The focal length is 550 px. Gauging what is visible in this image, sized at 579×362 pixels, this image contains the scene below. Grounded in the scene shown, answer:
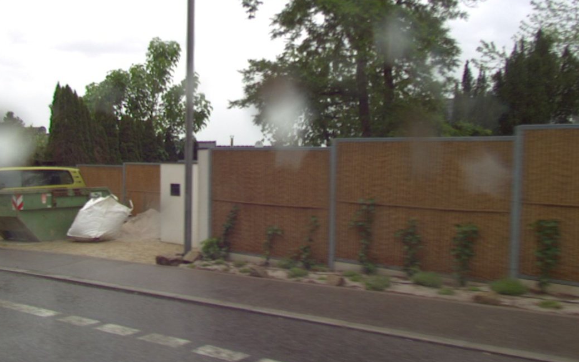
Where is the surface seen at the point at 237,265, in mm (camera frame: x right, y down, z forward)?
(-829, 1300, 8741)

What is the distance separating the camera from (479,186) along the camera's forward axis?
290 inches

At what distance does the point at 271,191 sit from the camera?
9128 mm

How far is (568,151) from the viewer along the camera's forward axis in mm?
6831

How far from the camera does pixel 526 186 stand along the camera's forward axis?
7064 millimetres

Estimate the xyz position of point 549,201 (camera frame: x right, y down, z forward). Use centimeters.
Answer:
(299, 23, 693)

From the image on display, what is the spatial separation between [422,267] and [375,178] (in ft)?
4.42

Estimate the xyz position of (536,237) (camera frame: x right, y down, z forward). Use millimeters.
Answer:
(2882, 652, 7018)

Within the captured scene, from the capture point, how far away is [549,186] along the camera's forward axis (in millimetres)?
6931

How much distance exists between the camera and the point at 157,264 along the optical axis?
353 inches

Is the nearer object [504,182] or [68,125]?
[504,182]

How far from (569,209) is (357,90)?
13399 millimetres

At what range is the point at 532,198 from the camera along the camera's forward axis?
23.1 ft

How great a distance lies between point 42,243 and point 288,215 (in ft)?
20.5

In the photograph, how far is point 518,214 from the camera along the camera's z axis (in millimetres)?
7108

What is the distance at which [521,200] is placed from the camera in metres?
7.07

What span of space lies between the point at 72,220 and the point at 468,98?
18741 millimetres

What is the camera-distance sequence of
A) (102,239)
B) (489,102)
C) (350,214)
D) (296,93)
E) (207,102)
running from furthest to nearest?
(207,102) > (489,102) > (296,93) > (102,239) > (350,214)

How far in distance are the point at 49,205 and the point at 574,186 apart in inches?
427

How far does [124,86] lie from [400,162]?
24.2 meters

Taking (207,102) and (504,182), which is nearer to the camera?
(504,182)

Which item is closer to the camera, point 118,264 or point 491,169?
point 491,169

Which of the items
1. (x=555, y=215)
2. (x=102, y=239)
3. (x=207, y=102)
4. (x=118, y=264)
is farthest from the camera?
(x=207, y=102)
